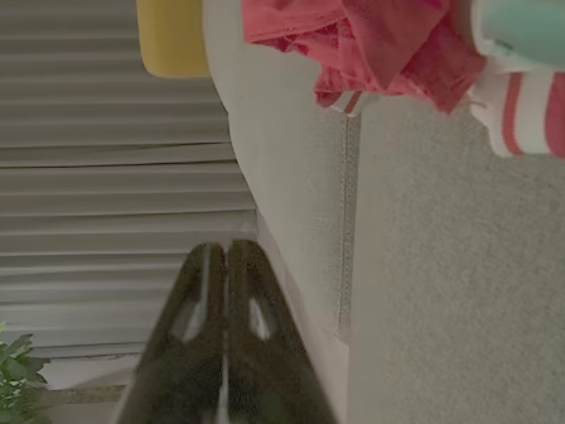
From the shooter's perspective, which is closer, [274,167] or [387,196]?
[387,196]

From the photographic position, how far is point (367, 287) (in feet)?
1.24

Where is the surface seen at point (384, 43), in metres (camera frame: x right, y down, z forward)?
(0.024, -0.041, 0.152)

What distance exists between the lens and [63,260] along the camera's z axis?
3.90m

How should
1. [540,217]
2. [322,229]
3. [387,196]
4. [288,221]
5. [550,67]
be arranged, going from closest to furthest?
[550,67] < [540,217] < [387,196] < [322,229] < [288,221]

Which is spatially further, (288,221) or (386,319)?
(288,221)

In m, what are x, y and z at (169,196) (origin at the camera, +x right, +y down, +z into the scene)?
(-0.714, -0.100, 3.864)

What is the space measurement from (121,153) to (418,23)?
3728 mm

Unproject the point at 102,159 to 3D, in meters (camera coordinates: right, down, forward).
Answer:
(-1.104, -0.322, 3.723)

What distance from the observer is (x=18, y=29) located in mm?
3398

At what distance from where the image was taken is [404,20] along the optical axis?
0.15m

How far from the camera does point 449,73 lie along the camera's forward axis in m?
0.17

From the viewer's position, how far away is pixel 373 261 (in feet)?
1.19

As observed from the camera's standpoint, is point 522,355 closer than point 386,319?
Yes

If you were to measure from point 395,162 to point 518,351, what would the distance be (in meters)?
0.13

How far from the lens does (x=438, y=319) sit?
0.26 meters

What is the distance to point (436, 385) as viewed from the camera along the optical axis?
0.866 feet

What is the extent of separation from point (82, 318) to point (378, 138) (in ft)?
13.21

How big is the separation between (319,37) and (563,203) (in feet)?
0.33

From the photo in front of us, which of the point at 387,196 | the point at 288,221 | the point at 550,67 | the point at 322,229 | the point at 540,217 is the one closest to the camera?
the point at 550,67

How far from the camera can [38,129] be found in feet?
11.81

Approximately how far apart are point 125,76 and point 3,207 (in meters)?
1.14

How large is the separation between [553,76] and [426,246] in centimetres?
12.7
